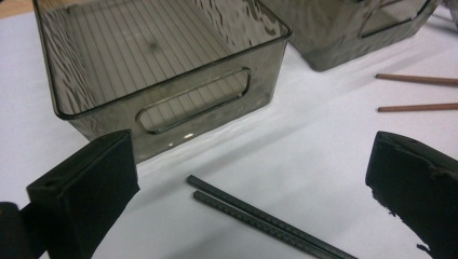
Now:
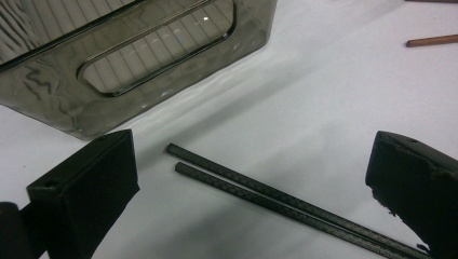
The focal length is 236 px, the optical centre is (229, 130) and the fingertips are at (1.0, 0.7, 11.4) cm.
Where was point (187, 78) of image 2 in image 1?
[206, 125]
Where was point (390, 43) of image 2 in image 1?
[365, 108]
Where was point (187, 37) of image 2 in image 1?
[209, 96]
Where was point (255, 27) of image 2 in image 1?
[262, 90]
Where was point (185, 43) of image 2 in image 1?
[207, 100]
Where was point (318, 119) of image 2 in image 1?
[310, 162]
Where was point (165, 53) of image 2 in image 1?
[191, 107]
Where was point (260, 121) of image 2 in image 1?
[264, 161]
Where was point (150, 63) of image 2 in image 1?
[179, 113]
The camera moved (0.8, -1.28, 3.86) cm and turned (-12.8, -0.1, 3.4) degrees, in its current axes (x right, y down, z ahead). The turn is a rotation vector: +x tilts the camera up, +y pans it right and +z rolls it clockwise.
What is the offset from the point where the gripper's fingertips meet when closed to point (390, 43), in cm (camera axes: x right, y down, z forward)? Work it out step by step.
Match in image 1: (365, 108)
Lens distortion: small
With the camera's turn undone = (365, 108) rotated by (12.8, 0.1, -3.4) degrees = (369, 44)
Shift in x = 369 - 390 = -21 px
Pixels from centre = 369 - 229 = 140 px
Depth = (focal length * move right - pixels from centre * move ahead) / shift = (236 * 0.8 - 140 * 3.86) / (-21) = (188.8 - 540.4) / (-21) = -351.6 / (-21) = 16.7 cm
Right of the camera ~ 11.6 cm
Down from the camera ~ -6.2 cm
Offset = (right, down, depth) - fingertips = (11.6, -6.2, 16.7) - (1.0, 0.7, 11.4) = (10.6, -6.9, 5.3) cm
Would closing now pinch that exact spot? no
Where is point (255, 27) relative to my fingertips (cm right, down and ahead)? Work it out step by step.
Match in image 1: (262, 90)
Lens distortion: small
With the camera's turn undone = (262, 90) rotated by (12.8, 0.1, -3.4) degrees = (260, 31)
Shift in x = 260 - 255 = 5 px, too small to triangulate
Depth ~ 14.8 cm
Right of the camera = (x - centre x) * depth / focal length = (255 - 229) * 14.8 / 236 = 1.6 cm
Down from the camera = (y - centre y) * depth / focal length = (27 - 130) * 14.8 / 236 = -6.5 cm
Offset = (right, down, depth) - fingertips = (1.6, -6.5, 14.8) - (1.0, 0.7, 11.4) = (0.6, -7.2, 3.4) cm
Would closing now pinch that exact spot? no
